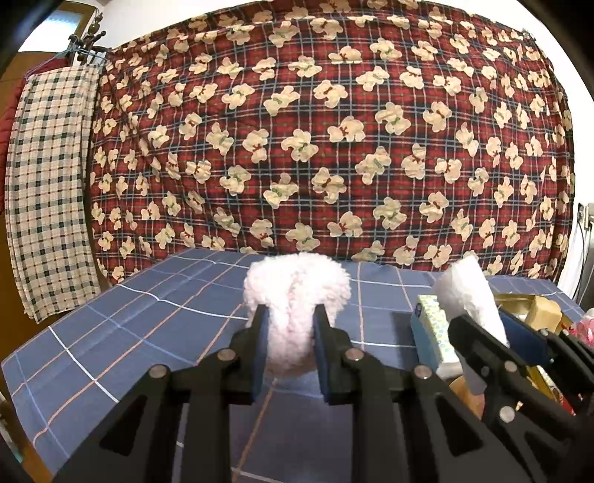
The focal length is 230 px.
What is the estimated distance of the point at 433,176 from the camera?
1.314 ft

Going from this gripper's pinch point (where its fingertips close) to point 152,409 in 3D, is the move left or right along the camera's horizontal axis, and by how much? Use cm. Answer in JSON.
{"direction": "left", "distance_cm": 4.1}

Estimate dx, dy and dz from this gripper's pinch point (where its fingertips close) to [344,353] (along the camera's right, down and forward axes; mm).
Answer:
(21, 3, -51)

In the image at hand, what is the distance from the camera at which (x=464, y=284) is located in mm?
95

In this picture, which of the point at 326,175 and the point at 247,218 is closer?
the point at 326,175

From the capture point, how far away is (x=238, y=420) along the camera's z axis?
0.493 ft

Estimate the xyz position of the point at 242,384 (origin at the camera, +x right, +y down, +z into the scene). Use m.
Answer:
(-0.017, 0.045, 0.068)

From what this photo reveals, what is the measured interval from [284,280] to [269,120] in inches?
16.78

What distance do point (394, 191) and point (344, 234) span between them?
146mm

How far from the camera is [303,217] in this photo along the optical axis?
1.606 feet

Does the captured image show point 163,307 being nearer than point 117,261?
Yes

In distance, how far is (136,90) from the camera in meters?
0.449

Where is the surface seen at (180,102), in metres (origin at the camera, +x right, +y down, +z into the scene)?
(-0.287, -0.395, 0.442)

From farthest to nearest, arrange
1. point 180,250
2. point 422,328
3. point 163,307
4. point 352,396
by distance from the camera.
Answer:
point 180,250 → point 163,307 → point 422,328 → point 352,396

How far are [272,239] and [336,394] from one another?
1.562 feet

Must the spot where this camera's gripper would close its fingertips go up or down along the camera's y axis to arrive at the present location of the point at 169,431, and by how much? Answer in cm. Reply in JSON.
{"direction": "down", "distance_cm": 2.0}

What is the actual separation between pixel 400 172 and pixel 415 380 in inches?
17.75

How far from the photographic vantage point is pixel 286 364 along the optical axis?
0.110m

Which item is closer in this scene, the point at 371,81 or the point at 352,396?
the point at 352,396

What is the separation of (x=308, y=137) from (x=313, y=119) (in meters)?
0.043

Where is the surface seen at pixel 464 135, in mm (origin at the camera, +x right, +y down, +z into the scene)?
(394, -269, 349)

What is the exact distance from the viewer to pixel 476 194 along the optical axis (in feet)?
1.290

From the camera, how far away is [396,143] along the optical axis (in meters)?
0.390

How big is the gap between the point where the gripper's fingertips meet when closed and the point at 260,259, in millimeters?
400

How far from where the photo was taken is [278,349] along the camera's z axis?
109 mm

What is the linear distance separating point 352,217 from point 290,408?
392mm

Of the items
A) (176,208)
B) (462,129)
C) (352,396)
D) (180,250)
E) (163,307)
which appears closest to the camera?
(352,396)
